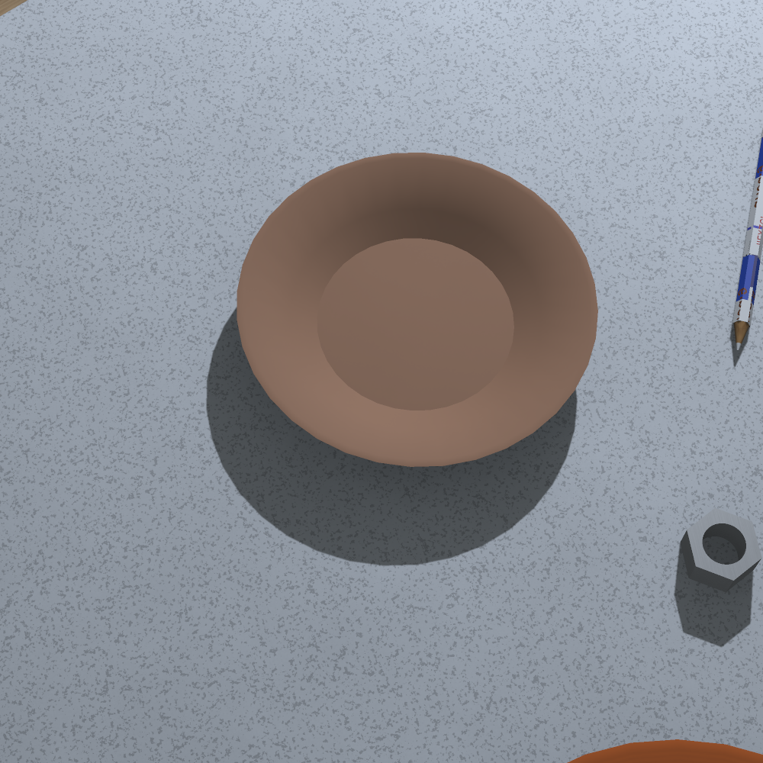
* **viewer distance to the nut at (728, 531):** 23.6in.
* **point (750, 536) z distance from camera:** 23.3in.
* **sensor-to-plate at (416, 309) distance:** 25.3in.
* **sensor-to-point (365, 40) distance:** 28.0in.
* **estimated 3D distance, the nut at (728, 531) to the plate at (416, 309):** 6.1in.
* **estimated depth of point (759, 255):** 25.9in.
* **est. distance point (759, 255) to point (97, 373):** 11.0in.
